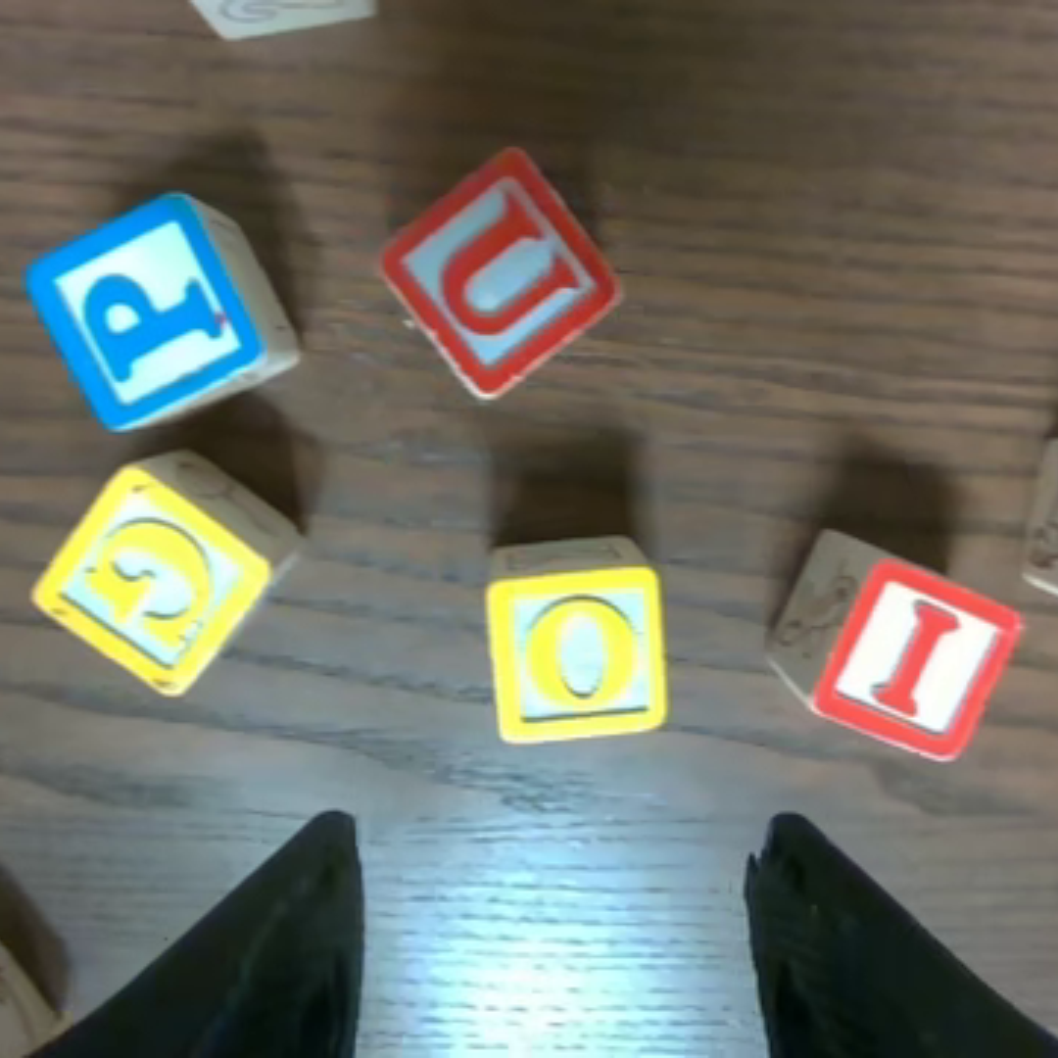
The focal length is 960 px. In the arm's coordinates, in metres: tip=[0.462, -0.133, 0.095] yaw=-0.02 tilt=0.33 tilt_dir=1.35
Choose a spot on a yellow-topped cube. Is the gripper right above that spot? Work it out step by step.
Yellow-topped cube: pixel (574, 601)
Where the gripper would land: (517, 668)
Error right in the image ≈ 0.010 m
Error up in the image ≈ 0.012 m
Image right, in the arm's axes = (cos(yaw), sin(yaw)) = (cos(-0.02), sin(-0.02)) = (1.000, -0.020)
Image up, in the arm's axes = (-sin(yaw), cos(yaw)) = (0.020, 1.000)
Move = error right * image right + error up * image up = 0.010 * (1.000, -0.020) + 0.012 * (0.020, 1.000) = (0.010, 0.012) m
New position = tip + move = (0.462, -0.133) + (0.010, 0.012) = (0.472, -0.121) m
Distance to move = sqrt(0.010^2 + 0.012^2) = 0.016 m
Lined up (within 0.02 m)? 0.016 < 0.02, so yes
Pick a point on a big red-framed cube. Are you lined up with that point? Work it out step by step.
Big red-framed cube: pixel (495, 265)
Where the gripper would land: (517, 668)
Error right in the image ≈ -0.004 m
Error up in the image ≈ 0.068 m
Image right, in the arm's axes = (cos(yaw), sin(yaw)) = (cos(-0.02), sin(-0.02)) = (1.000, -0.020)
Image up, in the arm's axes = (-sin(yaw), cos(yaw)) = (0.020, 1.000)
Move = error right * image right + error up * image up = -0.004 * (1.000, -0.020) + 0.068 * (0.020, 1.000) = (-0.003, 0.068) m
New position = tip + move = (0.462, -0.133) + (-0.003, 0.068) = (0.459, -0.065) m
Distance to move = sqrt((-0.003)^2 + 0.068^2) = 0.068 m
Lined up (within 0.02 m)? 0.068 >= 0.02, so no
